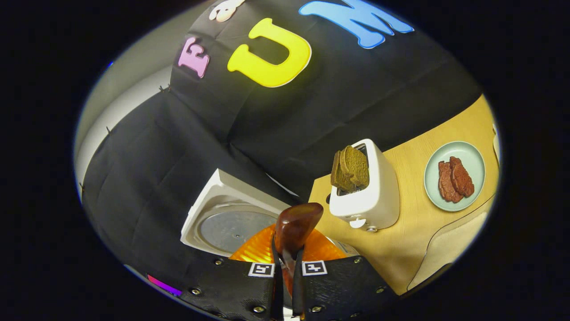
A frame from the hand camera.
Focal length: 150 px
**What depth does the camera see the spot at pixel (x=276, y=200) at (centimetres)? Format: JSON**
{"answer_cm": 22.0}

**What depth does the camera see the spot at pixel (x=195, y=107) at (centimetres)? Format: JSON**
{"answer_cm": 65.2}

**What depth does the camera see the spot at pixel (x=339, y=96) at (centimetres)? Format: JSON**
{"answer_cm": 40.6}

